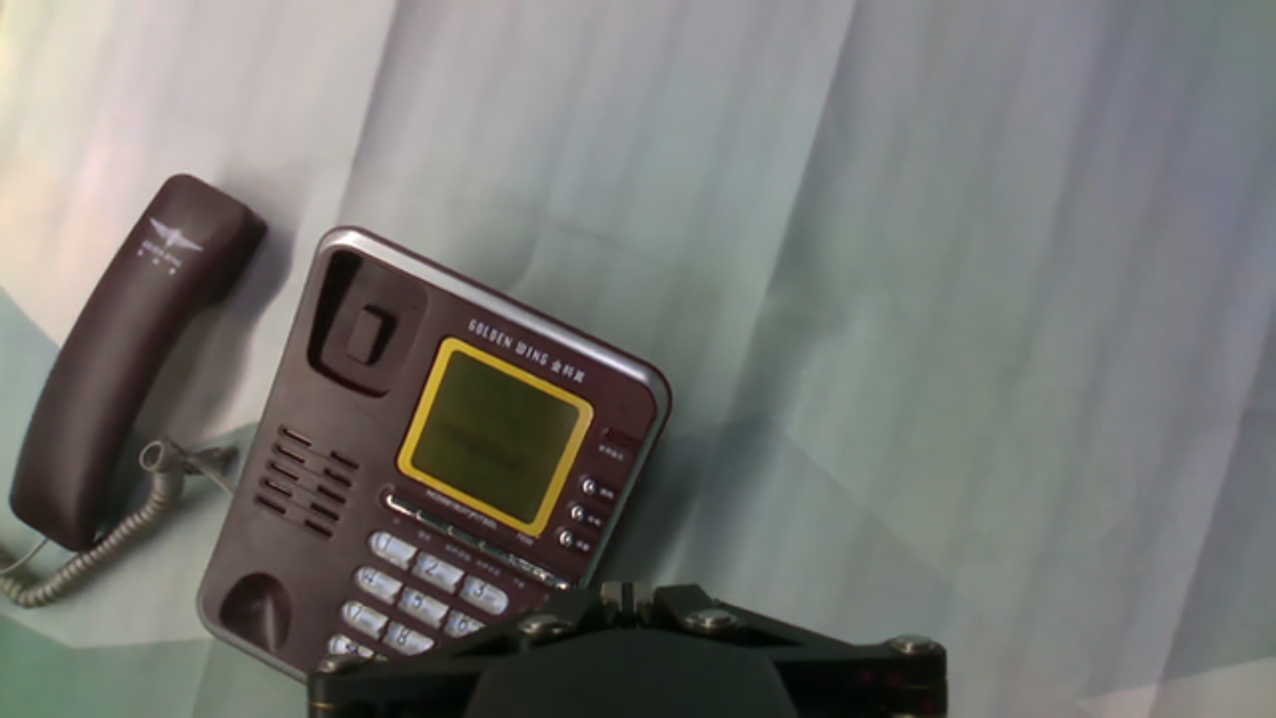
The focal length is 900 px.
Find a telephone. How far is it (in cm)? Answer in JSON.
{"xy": [192, 240], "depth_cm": 42.4}
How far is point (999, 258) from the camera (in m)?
0.422
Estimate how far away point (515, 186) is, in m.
0.444
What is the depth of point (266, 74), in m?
0.456
